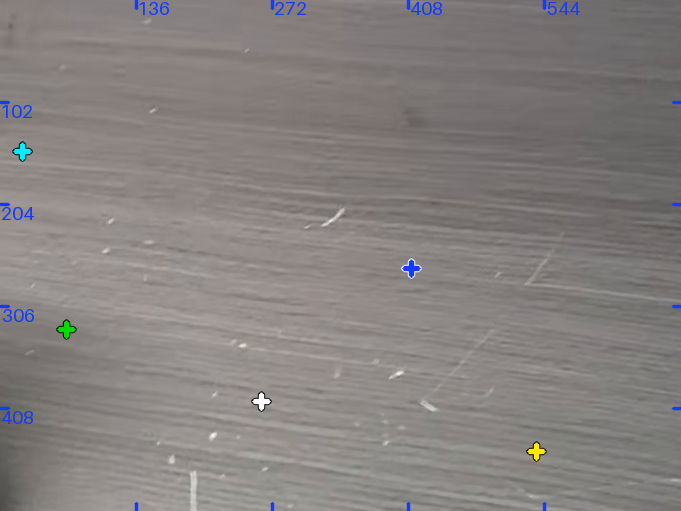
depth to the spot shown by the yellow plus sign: 343 mm
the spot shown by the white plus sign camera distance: 326 mm
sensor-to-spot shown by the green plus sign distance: 316 mm
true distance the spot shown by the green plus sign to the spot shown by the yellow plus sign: 213 mm
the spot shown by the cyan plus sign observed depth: 330 mm
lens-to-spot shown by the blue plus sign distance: 351 mm
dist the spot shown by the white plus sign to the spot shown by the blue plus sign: 90 mm
